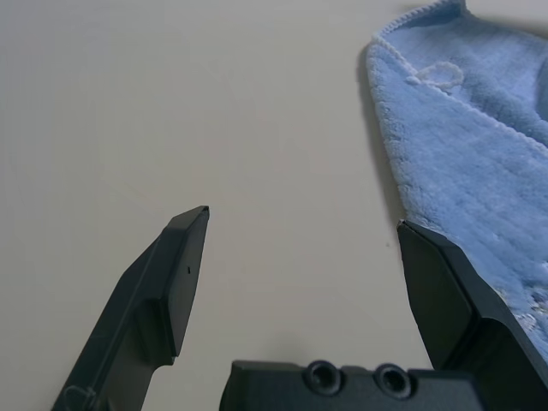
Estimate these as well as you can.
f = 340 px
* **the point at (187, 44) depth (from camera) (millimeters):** 300
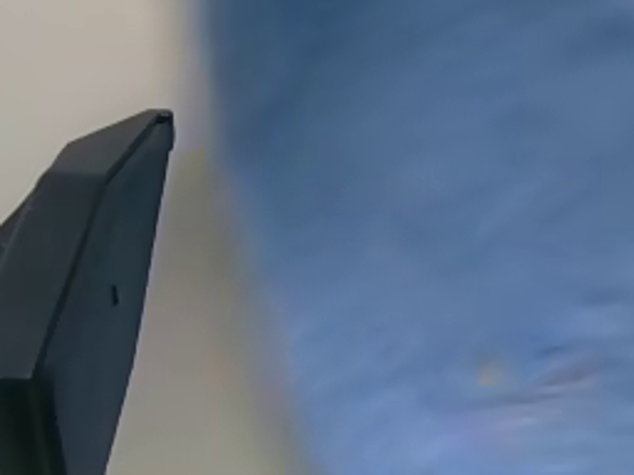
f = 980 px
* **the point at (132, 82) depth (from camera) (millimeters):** 343
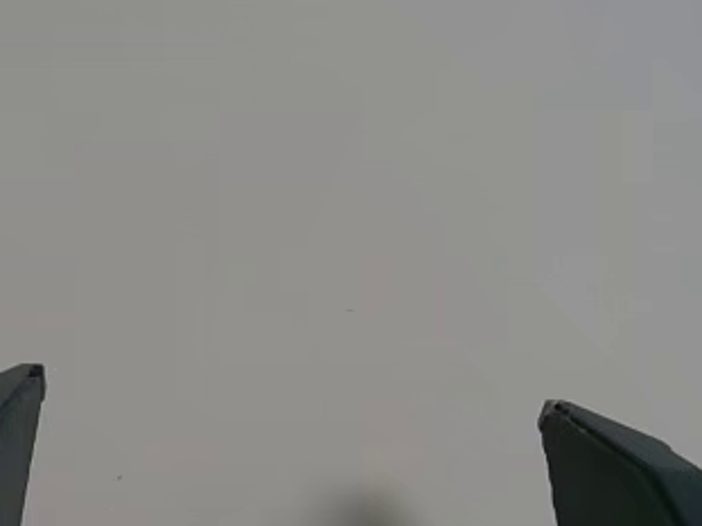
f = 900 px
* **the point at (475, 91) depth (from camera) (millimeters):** 250
